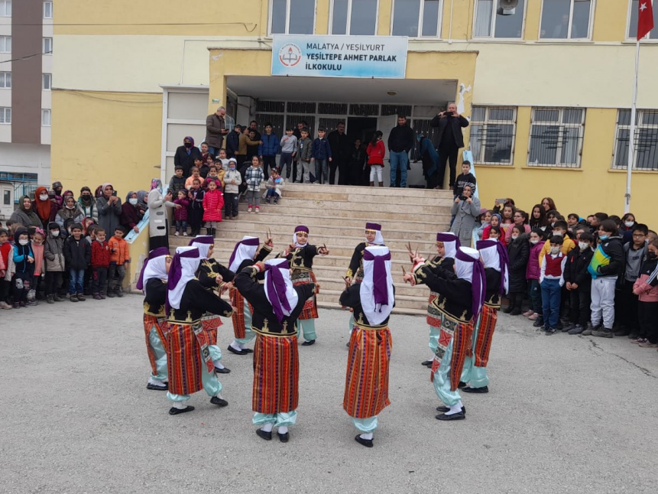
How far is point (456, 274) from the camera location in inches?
222

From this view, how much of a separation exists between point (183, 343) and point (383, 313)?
196cm

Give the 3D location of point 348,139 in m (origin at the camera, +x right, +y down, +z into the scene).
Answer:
(0.58, -3.18, 16.68)

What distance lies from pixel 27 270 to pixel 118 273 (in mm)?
1792

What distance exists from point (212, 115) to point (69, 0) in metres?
7.54

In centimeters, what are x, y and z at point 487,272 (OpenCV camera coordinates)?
(174, 28, 624)

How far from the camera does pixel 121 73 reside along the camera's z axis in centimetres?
1731

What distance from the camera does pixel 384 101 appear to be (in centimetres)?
1740

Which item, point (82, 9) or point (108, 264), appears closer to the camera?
point (108, 264)

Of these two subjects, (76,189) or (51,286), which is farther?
(76,189)

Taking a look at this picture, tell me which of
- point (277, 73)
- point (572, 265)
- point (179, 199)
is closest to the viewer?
point (572, 265)

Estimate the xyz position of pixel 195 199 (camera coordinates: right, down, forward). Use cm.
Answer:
(-300, -107, 1246)

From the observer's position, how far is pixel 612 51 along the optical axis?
51.2 ft

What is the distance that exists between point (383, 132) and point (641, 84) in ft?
23.4

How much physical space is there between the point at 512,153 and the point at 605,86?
2.95 metres

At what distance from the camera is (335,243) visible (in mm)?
12423

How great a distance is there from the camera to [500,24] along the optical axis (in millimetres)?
16124

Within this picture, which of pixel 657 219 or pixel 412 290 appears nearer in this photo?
pixel 412 290

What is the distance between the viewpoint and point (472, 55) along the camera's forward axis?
47.0 ft

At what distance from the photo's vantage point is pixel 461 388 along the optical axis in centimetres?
648

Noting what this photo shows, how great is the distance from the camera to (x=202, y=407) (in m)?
5.61

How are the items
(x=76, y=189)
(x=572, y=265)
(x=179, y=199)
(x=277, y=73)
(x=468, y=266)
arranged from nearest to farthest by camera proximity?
(x=468, y=266)
(x=572, y=265)
(x=179, y=199)
(x=277, y=73)
(x=76, y=189)

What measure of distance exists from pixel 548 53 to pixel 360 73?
5.45 metres
